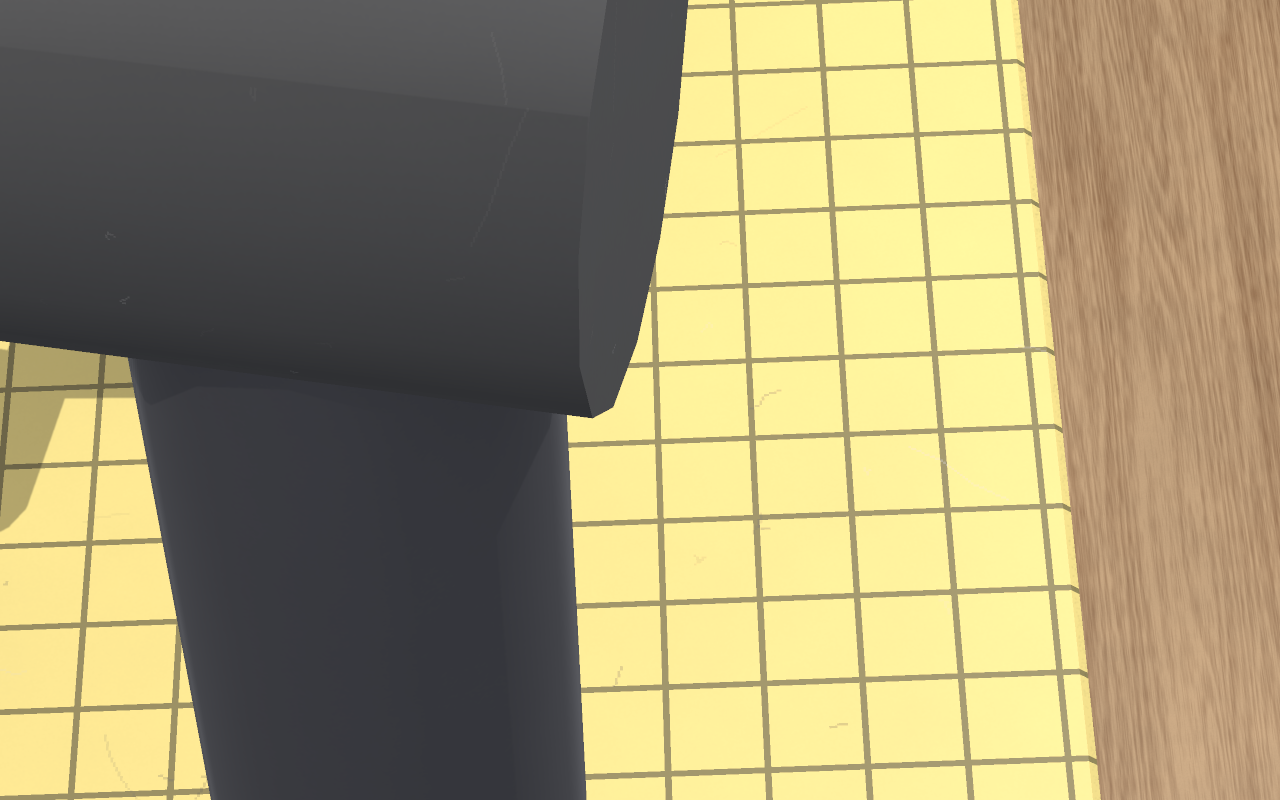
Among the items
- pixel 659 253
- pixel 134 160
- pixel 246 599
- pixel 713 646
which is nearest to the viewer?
pixel 134 160

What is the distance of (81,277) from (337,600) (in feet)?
0.26

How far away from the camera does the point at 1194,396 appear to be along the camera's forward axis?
6.259 feet

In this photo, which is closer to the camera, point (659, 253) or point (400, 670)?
point (400, 670)

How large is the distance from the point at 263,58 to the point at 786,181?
1.594 ft

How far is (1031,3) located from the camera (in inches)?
81.08

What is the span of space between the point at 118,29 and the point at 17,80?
15 mm

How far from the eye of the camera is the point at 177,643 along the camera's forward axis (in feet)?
2.85

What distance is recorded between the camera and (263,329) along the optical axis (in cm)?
47.9

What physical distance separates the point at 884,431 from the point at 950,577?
44 millimetres

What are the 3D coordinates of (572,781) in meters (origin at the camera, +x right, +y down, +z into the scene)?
(-0.011, 0.063, 0.613)

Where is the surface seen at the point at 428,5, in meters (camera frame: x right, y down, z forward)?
(-0.026, -0.049, 0.458)

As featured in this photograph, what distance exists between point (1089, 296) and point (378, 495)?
1452mm

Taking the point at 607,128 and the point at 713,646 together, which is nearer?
the point at 607,128

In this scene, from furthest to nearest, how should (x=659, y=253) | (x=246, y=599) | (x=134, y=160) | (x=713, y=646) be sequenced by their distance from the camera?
(x=659, y=253) → (x=713, y=646) → (x=246, y=599) → (x=134, y=160)

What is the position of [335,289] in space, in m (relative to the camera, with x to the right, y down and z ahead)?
(-0.038, -0.014, 0.471)

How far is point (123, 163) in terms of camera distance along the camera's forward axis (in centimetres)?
46.6

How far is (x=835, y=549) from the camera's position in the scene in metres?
0.88

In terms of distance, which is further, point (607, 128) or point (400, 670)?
point (400, 670)

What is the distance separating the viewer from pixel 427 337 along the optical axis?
0.47 meters

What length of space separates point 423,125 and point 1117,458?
1.46 meters

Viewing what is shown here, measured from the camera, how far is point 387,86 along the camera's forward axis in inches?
18.01

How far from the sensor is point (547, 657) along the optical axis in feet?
1.89
